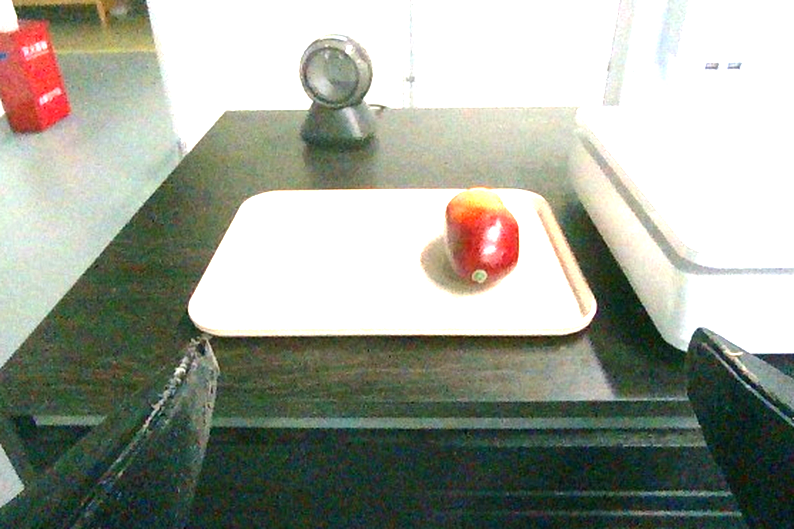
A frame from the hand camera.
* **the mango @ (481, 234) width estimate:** 6 cm
